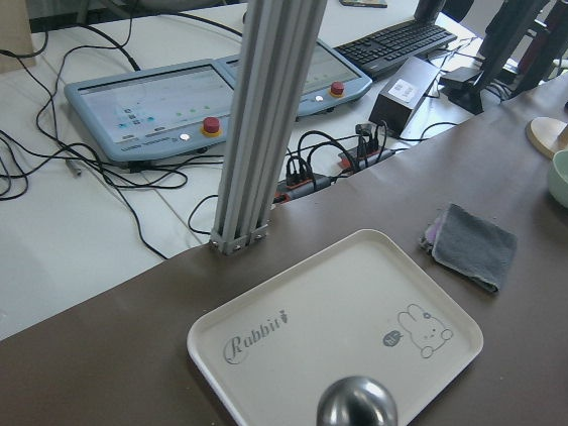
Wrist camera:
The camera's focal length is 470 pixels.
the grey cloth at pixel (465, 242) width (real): 12.6 cm
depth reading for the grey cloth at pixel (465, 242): 68.6 cm
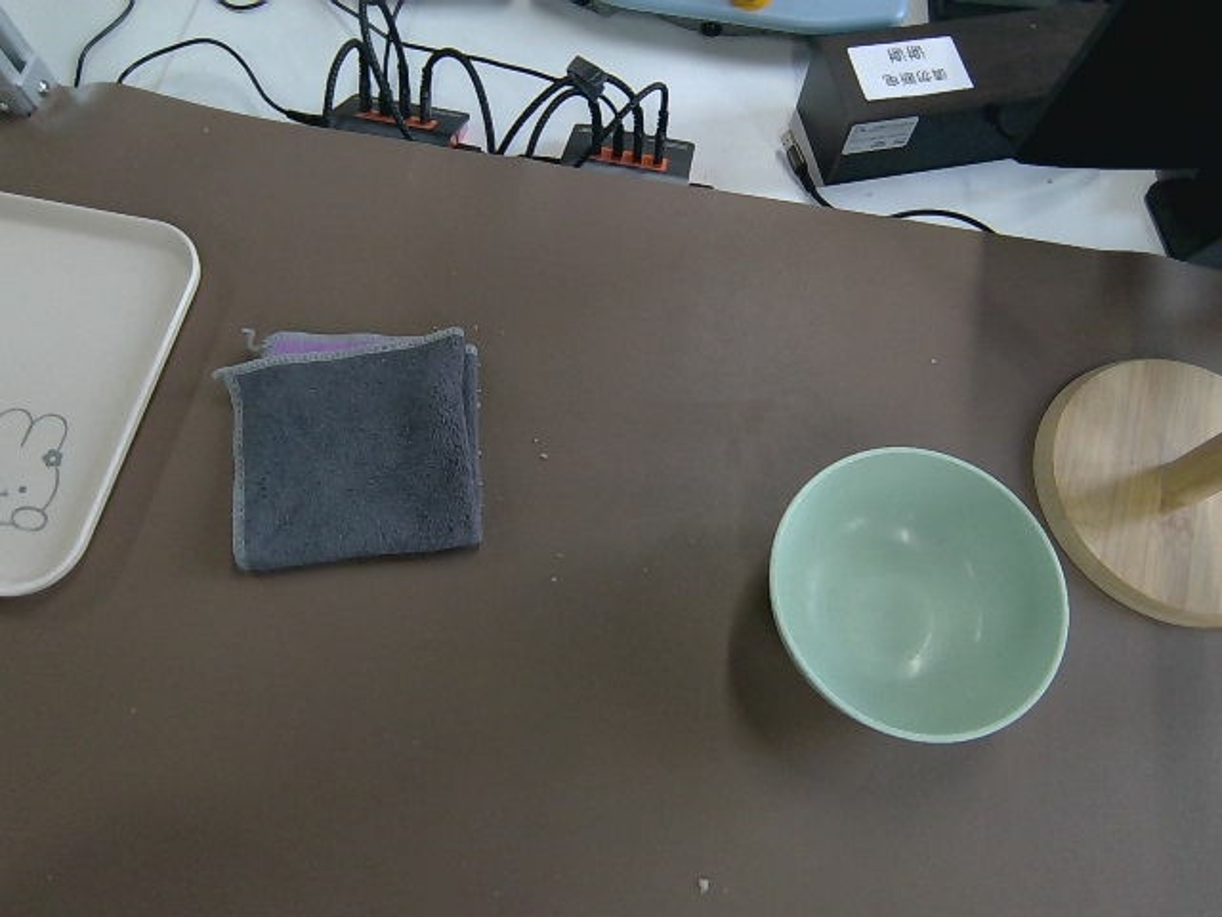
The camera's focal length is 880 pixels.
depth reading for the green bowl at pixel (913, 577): 44.2 cm
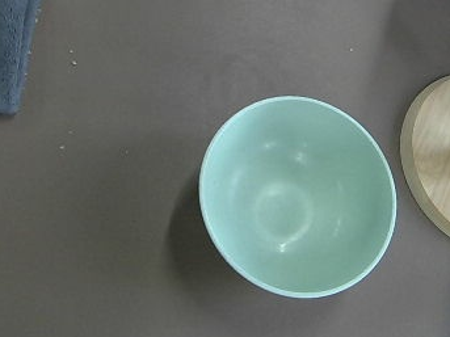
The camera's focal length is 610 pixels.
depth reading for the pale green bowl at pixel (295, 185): 44.8 cm
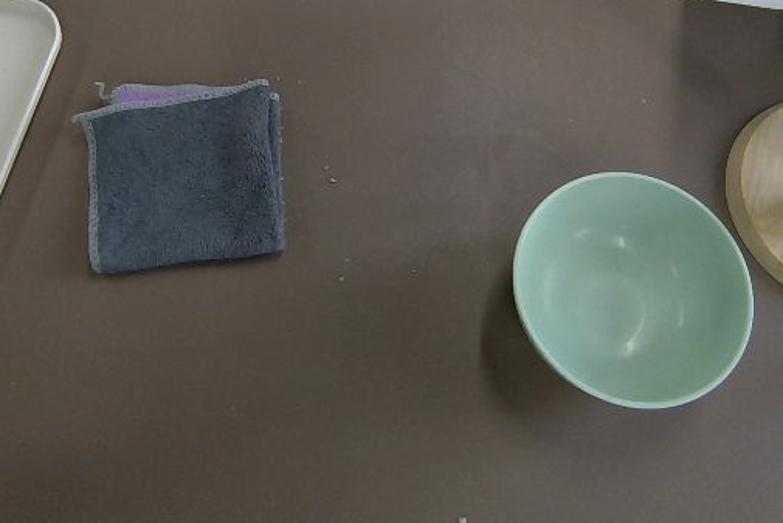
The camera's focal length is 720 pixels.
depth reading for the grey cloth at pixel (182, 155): 48.0 cm
